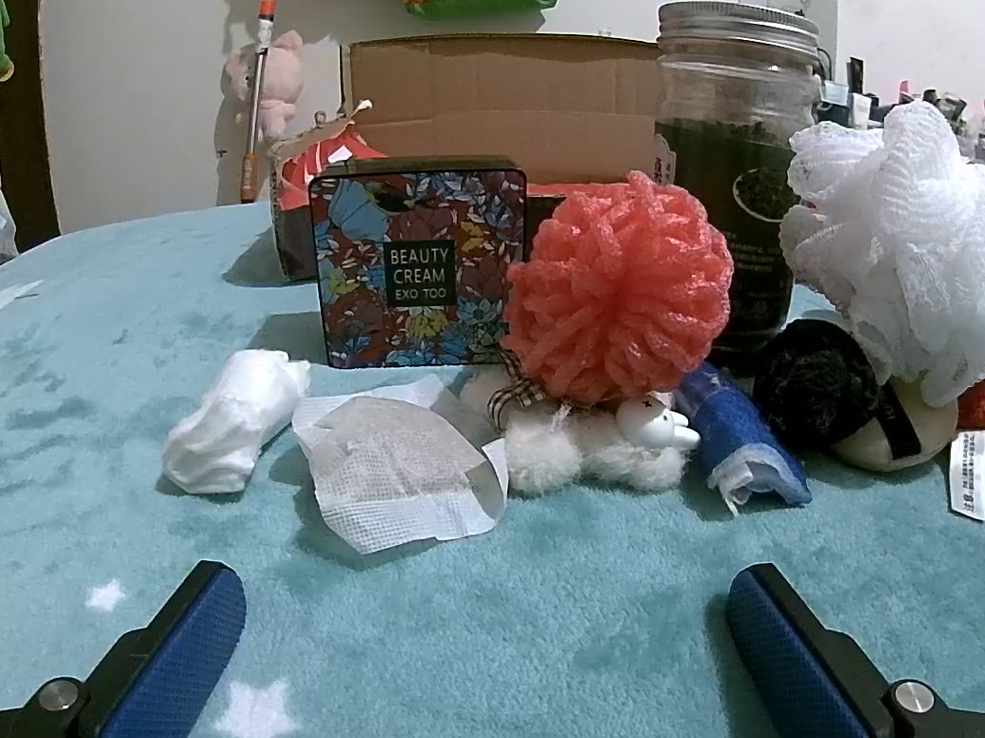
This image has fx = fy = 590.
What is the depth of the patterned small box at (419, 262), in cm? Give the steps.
Real size ≈ 6.9 cm
Edge pixels: (416, 158), (422, 364)
Size in pixels = √((422 - 416)² + (364 - 158)²) = 206 px
Depth = focal length · real size / size in pixels = 590 · 6.9 / 206 = 19.8 cm
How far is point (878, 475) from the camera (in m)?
0.141
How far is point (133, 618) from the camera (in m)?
0.100
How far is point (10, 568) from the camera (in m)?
0.107
